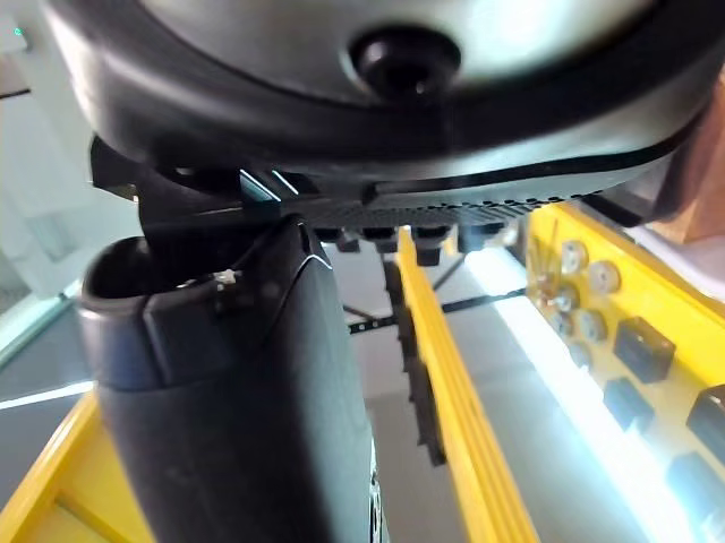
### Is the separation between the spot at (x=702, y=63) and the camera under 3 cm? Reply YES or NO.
NO.

